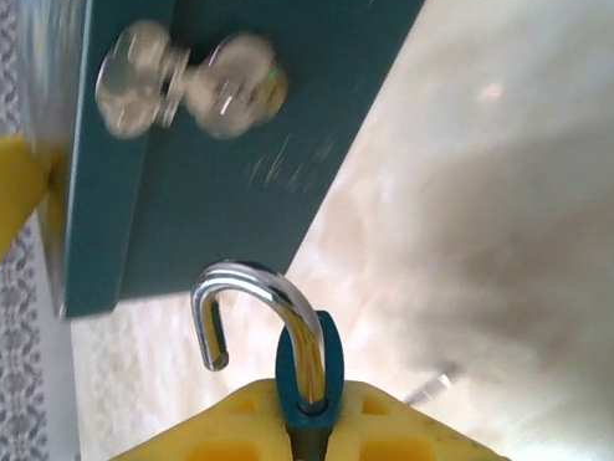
> So how far away from us is pixel column 554, row 364 in this picture, in inches?
3.7 inches
> What's the depth of the padlock in this frame, in inches?
2.9 inches
> What's the range from the camera to the shiny metal clasp at column 190, row 80, in inches?
3.8 inches
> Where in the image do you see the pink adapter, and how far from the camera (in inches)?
not visible
> Which of pixel column 520, row 179 or pixel column 297, row 356 is the shorter distance from the camera?
pixel column 297, row 356
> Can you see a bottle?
no
